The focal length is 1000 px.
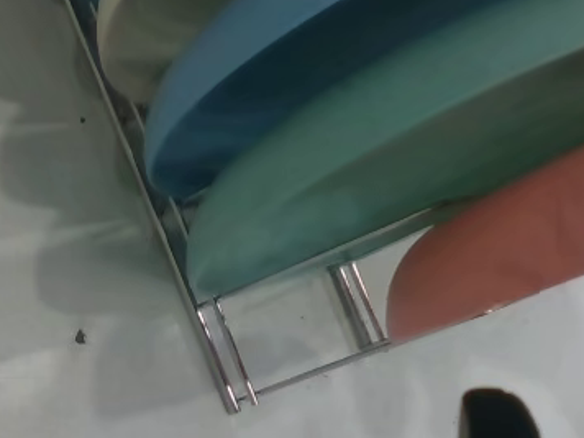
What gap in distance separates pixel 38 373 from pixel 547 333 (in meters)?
0.280

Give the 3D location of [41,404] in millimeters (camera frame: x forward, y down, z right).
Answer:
(280, 51, -69)

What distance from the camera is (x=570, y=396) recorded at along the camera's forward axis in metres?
0.482

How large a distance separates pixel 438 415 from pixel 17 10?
0.731ft

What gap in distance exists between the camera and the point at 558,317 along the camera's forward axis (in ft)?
1.627

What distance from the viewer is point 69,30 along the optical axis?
32.9 centimetres

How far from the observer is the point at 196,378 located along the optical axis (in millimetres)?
321

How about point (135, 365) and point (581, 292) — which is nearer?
point (135, 365)

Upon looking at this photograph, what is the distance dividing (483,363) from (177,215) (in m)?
0.179

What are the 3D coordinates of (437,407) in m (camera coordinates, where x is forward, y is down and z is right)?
(0.406, 0.077, 0.059)

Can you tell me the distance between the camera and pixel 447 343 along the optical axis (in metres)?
0.424

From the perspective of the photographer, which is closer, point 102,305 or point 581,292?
point 102,305

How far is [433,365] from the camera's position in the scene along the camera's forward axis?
41.3 cm

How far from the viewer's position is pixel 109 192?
1.047 feet

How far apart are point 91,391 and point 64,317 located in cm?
2.3

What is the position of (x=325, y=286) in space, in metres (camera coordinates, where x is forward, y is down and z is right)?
(0.379, 0.026, 0.013)

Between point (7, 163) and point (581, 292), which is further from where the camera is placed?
point (581, 292)

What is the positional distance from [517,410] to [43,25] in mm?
245

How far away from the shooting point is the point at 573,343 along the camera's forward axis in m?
0.499

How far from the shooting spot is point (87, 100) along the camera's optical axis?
0.325 meters

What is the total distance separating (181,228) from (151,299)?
28 millimetres
